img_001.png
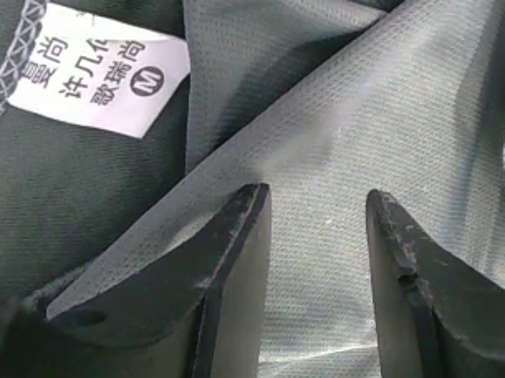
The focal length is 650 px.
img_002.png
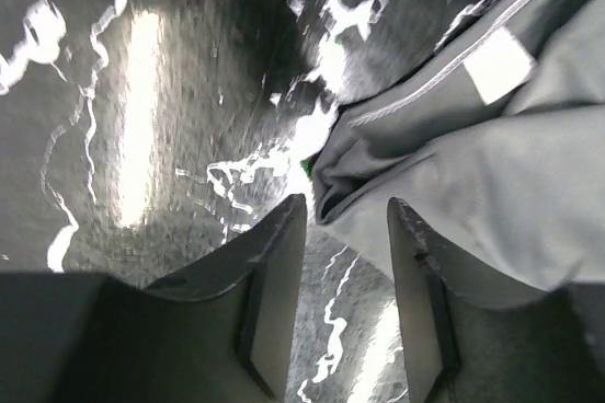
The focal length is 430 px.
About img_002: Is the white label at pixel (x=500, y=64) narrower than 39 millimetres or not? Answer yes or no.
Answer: yes
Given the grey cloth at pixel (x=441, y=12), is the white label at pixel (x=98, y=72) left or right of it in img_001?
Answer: left
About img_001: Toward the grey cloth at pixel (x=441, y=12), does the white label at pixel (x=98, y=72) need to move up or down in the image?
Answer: up
